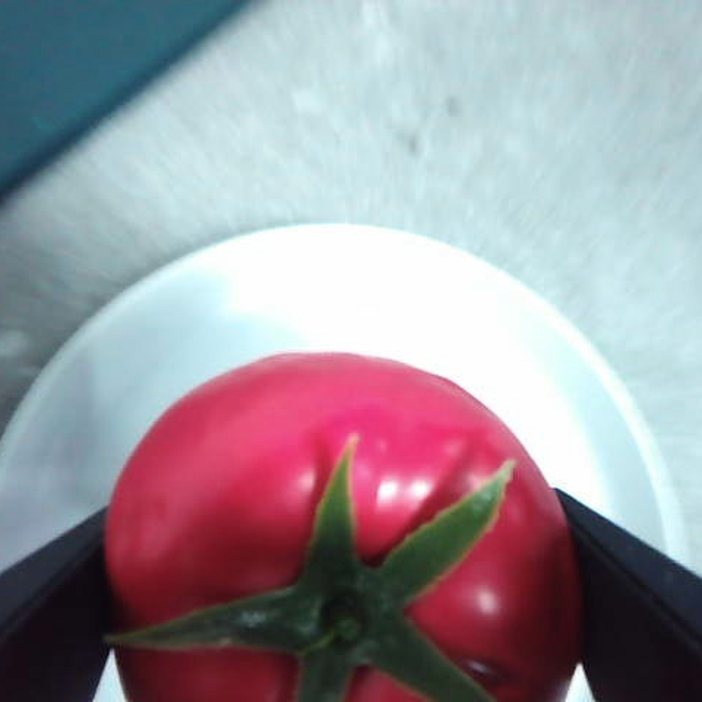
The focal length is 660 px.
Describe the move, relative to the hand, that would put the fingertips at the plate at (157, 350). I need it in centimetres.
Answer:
The plate at (157, 350) is 5.6 cm left, 0.3 cm up and 7.7 cm forward.
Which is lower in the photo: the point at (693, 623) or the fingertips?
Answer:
The point at (693, 623) is lower in the photo.
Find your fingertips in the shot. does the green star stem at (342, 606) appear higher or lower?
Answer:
The green star stem at (342, 606) is lower in the shot.
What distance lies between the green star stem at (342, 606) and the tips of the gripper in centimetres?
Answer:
The gap is 2.9 cm.
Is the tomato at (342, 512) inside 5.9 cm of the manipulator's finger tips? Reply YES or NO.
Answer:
YES
